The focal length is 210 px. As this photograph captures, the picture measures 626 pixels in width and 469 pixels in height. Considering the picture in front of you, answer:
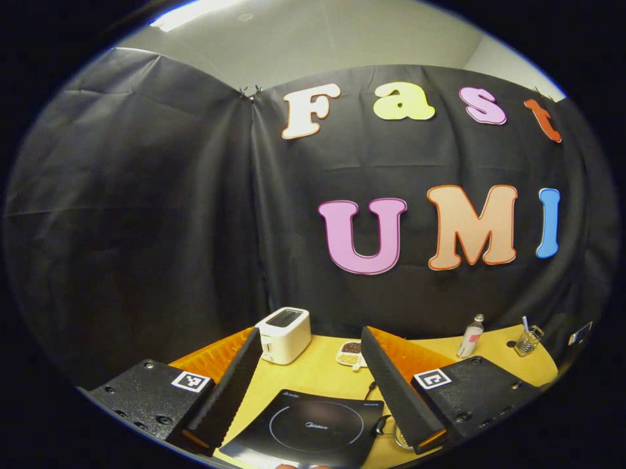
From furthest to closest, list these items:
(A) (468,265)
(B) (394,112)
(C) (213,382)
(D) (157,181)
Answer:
(B) (394,112) → (A) (468,265) → (D) (157,181) → (C) (213,382)

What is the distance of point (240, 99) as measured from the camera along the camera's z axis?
2.805ft

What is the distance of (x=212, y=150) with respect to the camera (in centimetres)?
68.0

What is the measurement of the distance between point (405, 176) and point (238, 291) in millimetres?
768

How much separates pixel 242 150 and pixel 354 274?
77.5 centimetres

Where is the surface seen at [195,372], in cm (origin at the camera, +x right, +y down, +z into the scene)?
(-5.9, 8.0, 7.1)

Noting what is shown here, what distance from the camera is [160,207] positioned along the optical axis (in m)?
0.484

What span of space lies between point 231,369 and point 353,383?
22.58 inches

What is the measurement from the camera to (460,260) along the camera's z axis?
55.9cm

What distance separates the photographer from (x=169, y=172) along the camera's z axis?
20.18 inches

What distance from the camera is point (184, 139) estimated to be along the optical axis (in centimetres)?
55.6

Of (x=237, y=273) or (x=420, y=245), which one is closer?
(x=420, y=245)

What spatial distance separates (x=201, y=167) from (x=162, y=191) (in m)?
0.198

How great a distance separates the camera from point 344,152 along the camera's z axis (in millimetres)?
728

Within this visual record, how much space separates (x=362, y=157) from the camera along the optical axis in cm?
69.9

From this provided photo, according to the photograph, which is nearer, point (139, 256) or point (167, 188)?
point (139, 256)

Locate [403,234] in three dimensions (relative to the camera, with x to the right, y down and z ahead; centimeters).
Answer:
(30.3, -0.2, 64.8)

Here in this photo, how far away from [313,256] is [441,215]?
19.45 inches

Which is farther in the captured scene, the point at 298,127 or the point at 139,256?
the point at 298,127

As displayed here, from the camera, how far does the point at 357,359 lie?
56.1 centimetres

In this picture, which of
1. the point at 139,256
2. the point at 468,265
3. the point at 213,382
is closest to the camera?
the point at 213,382

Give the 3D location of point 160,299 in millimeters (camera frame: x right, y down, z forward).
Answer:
(-421, 203, 440)

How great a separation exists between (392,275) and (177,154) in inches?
33.96
